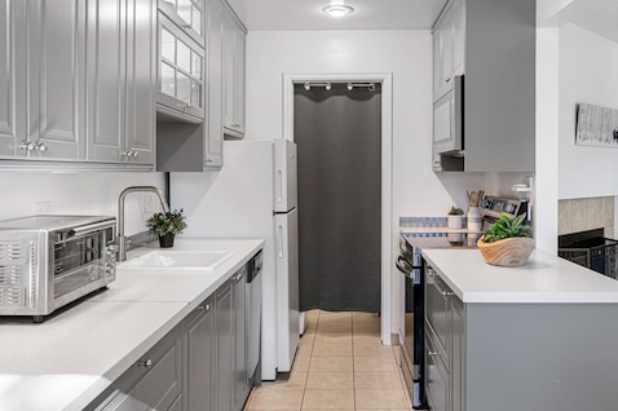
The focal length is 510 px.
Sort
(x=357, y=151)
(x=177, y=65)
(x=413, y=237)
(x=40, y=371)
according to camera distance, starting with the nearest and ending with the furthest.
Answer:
(x=40, y=371), (x=177, y=65), (x=413, y=237), (x=357, y=151)

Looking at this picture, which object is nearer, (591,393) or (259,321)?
(591,393)

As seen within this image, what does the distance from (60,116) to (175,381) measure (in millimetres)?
923

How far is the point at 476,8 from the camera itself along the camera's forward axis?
2880mm

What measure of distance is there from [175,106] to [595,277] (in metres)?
2.07

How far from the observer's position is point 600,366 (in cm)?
192

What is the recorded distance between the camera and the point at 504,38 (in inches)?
114

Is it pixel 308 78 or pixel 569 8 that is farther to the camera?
pixel 308 78

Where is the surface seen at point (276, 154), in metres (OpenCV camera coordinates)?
(-0.21, -0.34, 3.37)

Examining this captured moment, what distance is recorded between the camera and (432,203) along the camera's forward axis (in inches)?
160

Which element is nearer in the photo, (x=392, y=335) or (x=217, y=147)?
(x=217, y=147)

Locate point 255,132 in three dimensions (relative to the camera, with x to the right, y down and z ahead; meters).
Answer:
(-0.43, -0.59, 4.12)

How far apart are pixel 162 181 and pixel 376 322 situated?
2398mm

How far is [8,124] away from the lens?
1311 mm

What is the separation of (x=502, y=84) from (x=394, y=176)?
1.32 metres

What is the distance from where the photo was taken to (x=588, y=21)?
3.74 m

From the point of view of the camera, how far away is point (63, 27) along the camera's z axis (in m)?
1.54

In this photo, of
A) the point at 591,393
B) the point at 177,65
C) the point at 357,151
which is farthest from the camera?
the point at 357,151

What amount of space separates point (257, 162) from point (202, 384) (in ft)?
5.16

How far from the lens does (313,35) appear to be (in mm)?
4041

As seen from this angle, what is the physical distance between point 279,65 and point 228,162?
3.76 feet

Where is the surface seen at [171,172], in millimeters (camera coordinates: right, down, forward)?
(-866, -212, 3311)

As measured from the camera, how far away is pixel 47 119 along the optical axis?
1.48m
